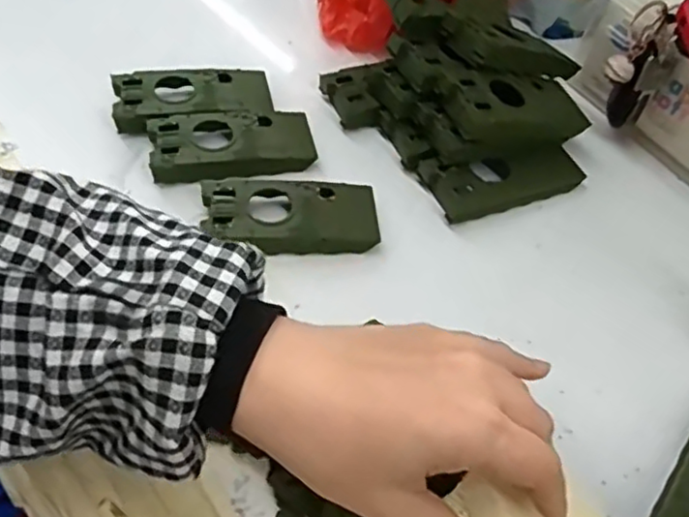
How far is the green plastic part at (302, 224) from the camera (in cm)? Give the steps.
Opposite edges: (199, 223), (379, 230)
True span ~ 10.8 cm
Apparent span = sqrt((379 - 199)**2 + (230 - 223)**2) = 180 px
Focal length ~ 650 px
Distance from the camera = focal length * true span / apparent span = 650 * 10.8 / 180 = 39.0 cm
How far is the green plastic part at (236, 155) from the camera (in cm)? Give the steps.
Opposite edges: (149, 155), (314, 142)
True span ~ 10.7 cm
Apparent span = sqrt((314 - 149)**2 + (155 - 142)**2) = 166 px
Distance from the camera = focal length * true span / apparent span = 650 * 10.7 / 166 = 41.9 cm
